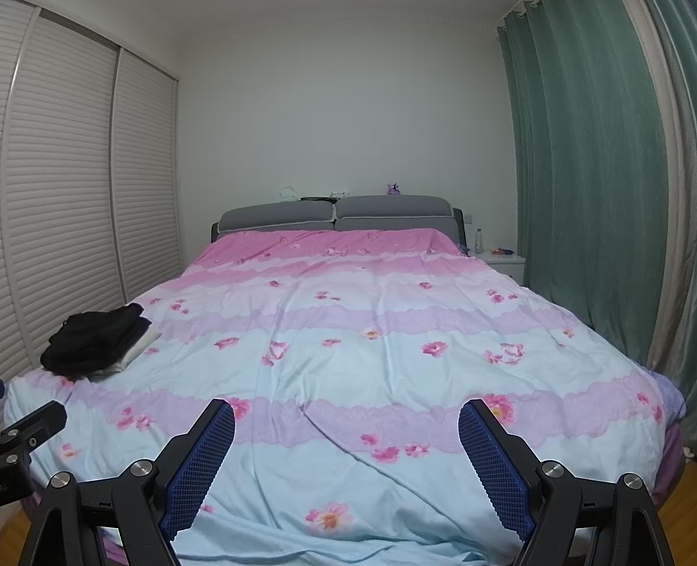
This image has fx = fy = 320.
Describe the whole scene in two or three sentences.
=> A large bed with a floral cover in pink, lavender and pale blue fills most of the room, with folded dark clothing on its left side. White louvered sliding doors are on the left, and long green curtains hang on the right. Black gripper fingers with blue textured pads show at the bottom of the view.
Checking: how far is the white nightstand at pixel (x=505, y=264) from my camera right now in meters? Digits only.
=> 2.34
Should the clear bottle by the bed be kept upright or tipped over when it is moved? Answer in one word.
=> Upright
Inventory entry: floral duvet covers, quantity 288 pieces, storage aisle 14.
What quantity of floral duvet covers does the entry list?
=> 288 pieces
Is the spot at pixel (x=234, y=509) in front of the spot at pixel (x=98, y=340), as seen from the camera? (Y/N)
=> Y
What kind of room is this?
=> A bedroom
